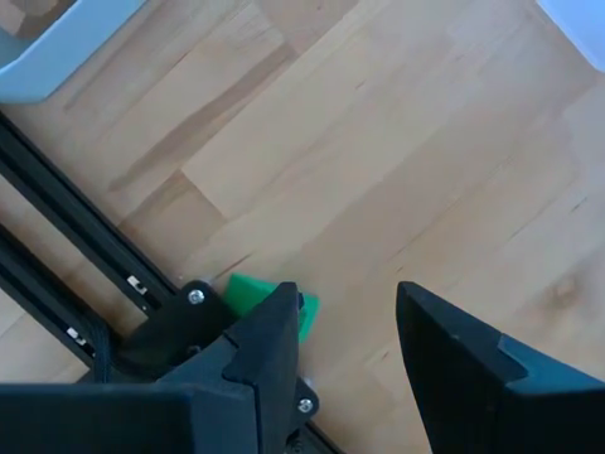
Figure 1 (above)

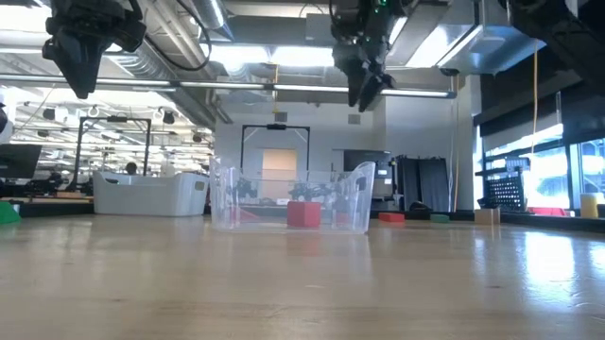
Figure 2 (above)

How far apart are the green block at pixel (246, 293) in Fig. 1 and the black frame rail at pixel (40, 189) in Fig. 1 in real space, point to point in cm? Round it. about 14 cm
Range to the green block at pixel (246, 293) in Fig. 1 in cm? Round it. about 28 cm
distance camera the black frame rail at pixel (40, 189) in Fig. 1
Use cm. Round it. about 25 cm
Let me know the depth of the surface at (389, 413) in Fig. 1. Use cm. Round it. about 30 cm
